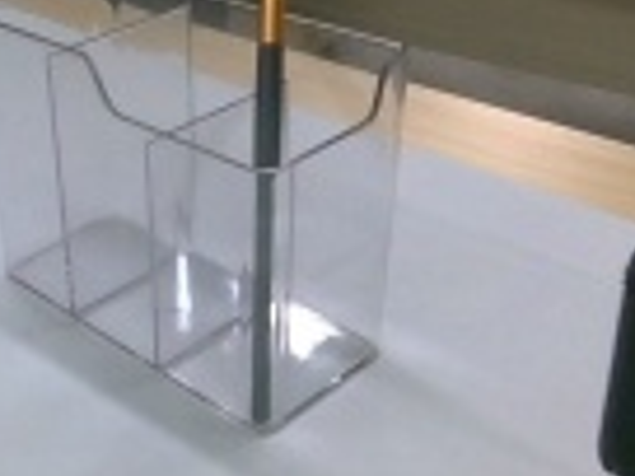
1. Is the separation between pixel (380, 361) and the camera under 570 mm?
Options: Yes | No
Yes
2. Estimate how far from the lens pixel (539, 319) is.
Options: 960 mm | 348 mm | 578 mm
348 mm
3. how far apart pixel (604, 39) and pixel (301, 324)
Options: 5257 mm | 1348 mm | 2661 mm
1348 mm
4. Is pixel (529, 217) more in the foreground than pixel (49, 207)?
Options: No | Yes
No
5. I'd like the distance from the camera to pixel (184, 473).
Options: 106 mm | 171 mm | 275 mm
275 mm
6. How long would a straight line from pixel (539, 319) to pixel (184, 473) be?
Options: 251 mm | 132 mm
132 mm
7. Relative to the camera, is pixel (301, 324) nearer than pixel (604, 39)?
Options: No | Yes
Yes
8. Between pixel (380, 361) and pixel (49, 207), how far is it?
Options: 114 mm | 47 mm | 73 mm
114 mm
